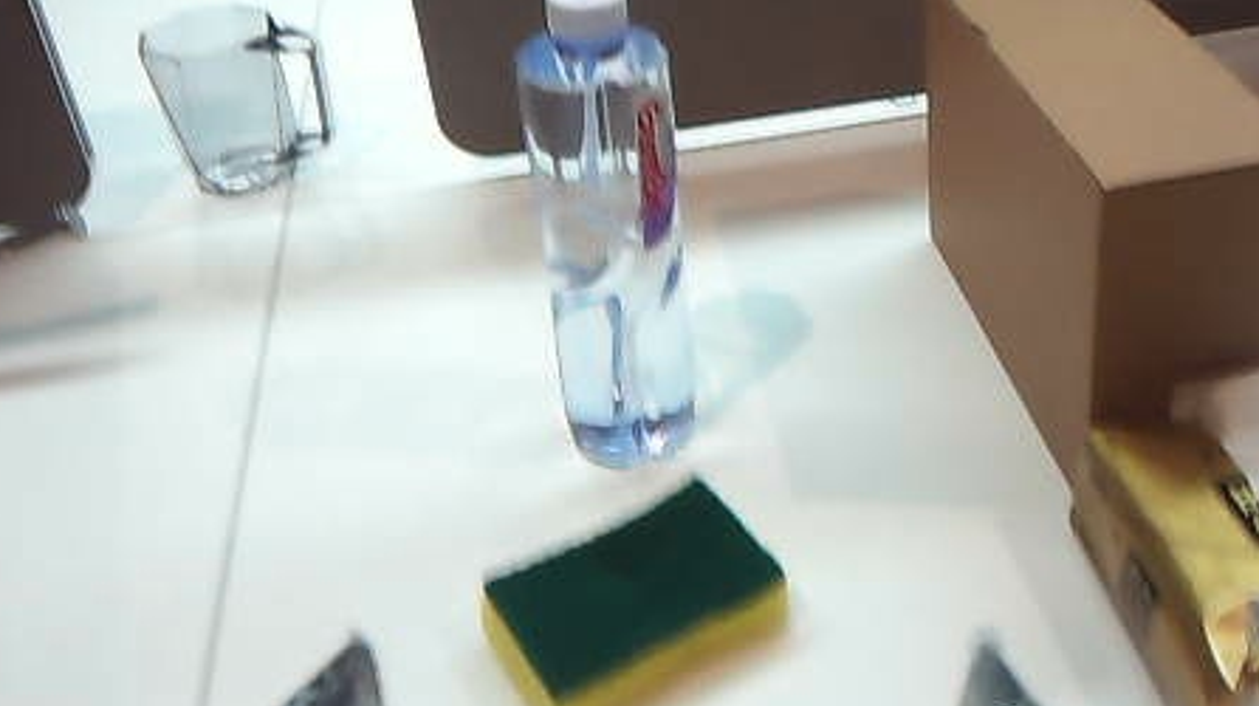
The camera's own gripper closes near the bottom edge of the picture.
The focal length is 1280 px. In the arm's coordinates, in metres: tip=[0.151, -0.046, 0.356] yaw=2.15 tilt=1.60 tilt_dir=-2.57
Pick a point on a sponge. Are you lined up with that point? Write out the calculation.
Sponge: at (639, 608)
Going straight down, the gripper lands: below the picture
Error right in the picture: about -0.076 m
Error up in the picture: about 0.303 m
Picture right, in the arm's axes = (cos(yaw), sin(yaw)) = (cos(2.15), sin(2.15)) = (-0.547, 0.837)
Picture up, in the arm's axes = (-sin(yaw), cos(yaw)) = (-0.837, -0.547)
Move = error right * picture right + error up * picture up = -0.076 * (-0.547, 0.837) + 0.303 * (-0.837, -0.547) = (-0.212, -0.229) m
New position = tip + move = (0.151, -0.046) + (-0.212, -0.229) = (-0.061, -0.275) m
Length of the move = sqrt((-0.212)^2 + (-0.229)^2) = 0.312 m
Lined up (within 0.02 m)? 0.312 >= 0.02, so no
